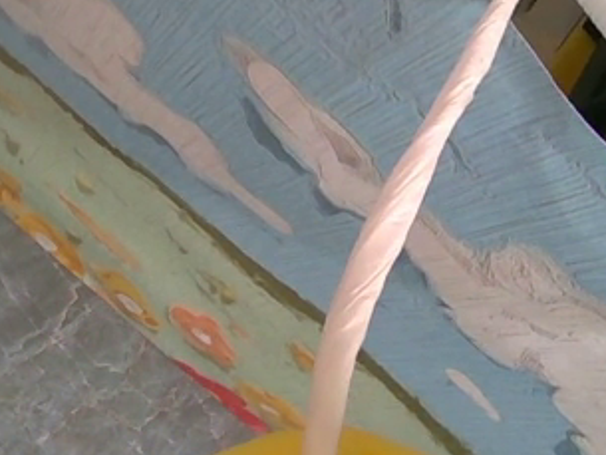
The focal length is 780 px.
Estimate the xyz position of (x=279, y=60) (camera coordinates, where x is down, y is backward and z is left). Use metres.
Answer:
(-0.027, -0.125, 0.004)

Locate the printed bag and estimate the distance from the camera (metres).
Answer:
(275, 100), 0.134 metres

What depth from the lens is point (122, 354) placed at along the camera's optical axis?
13.39 inches

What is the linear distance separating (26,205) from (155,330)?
0.243 ft

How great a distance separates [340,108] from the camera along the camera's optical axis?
12.5 centimetres

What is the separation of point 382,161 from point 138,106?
66mm

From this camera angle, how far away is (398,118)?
11.9cm

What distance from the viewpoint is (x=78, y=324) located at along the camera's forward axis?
33.3 cm

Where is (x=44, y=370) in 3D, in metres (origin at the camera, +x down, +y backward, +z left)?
(0.058, -0.323, 0.106)

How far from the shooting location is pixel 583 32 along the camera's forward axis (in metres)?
0.189

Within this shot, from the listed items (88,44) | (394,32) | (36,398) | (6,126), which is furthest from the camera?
(36,398)

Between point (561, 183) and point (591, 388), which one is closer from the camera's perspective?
point (561, 183)

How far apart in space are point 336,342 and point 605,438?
0.103 m

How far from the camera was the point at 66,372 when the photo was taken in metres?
0.328

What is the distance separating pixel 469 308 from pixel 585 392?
2.7 cm

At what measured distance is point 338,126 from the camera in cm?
12.9

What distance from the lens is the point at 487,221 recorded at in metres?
0.126

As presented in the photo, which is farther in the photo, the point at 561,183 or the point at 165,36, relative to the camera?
the point at 165,36
